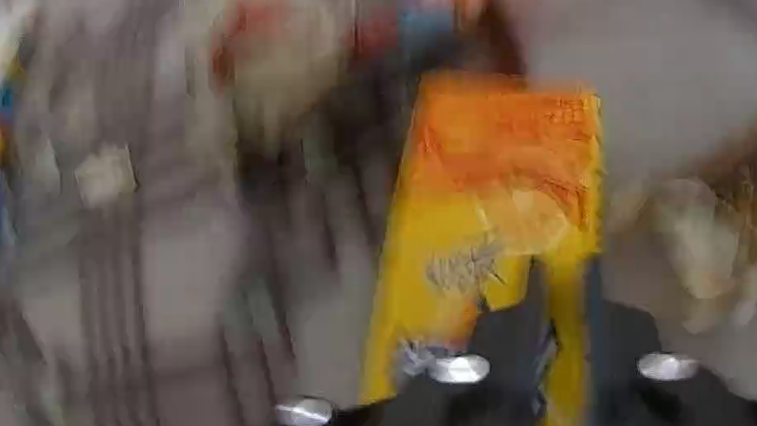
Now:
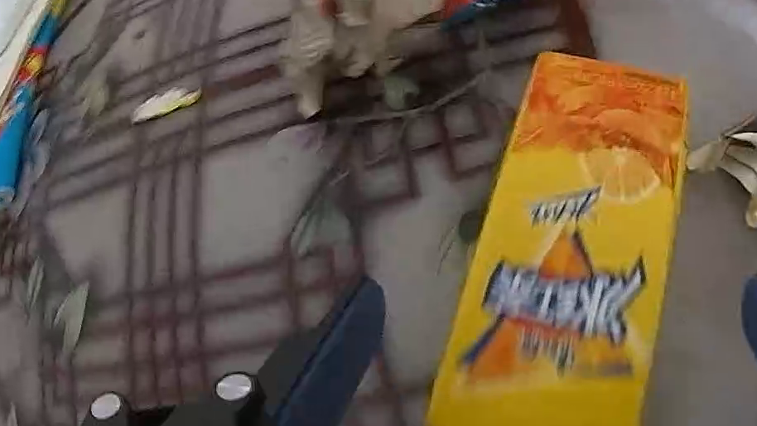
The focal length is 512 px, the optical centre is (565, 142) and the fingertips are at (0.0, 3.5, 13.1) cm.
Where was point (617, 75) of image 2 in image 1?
[513, 102]
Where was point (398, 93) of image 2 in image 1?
[314, 142]
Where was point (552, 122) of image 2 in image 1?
[445, 166]
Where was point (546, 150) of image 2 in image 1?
[439, 200]
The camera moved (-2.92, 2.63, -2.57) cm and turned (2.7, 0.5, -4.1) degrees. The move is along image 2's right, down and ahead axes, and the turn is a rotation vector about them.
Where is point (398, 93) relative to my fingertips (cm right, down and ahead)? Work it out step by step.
In image 1: (314, 142)
Lens distortion: too large to triangulate
Estimated depth ~ 21.7 cm
Right of the camera ~ -7.4 cm
Down from the camera ~ -2.2 cm
From the fingertips = (right, down, depth) - fingertips = (-7.4, -2.2, 21.7) - (0.0, 3.5, 13.1) = (-7.4, -5.7, 8.6) cm
Between the fingers? no
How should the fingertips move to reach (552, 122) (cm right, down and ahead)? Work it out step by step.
In image 1: (445, 166)
Lens distortion: small
Corrected for the turn = (445, 166) rotated by (-2.7, -0.5, 4.1) degrees = (438, 181)
Disparity in x = 438 - 552 = -114 px
Pixels from centre = 438 - 565 = -127 px
Depth = (focal length * move right - pixels from centre * move ahead) / disparity = (512 * (-2.92) - (-127) * (-2.57)) / (-114) = (-1495.04 - 326.39) / (-114) = -1821.43 / (-114) = 16.0 cm
Right of the camera = (x - centre x) * depth / focal length = (552 - 565) * 16.0 / 512 = -0.4 cm
Down from the camera = (y - centre y) * depth / focal length = (122 - 142) * 16.0 / 512 = -0.6 cm
From the fingertips = (right, down, depth) - fingertips = (-0.4, -0.6, 16.0) - (0.0, 3.5, 13.1) = (-0.4, -4.1, 2.9) cm
Between the fingers? no
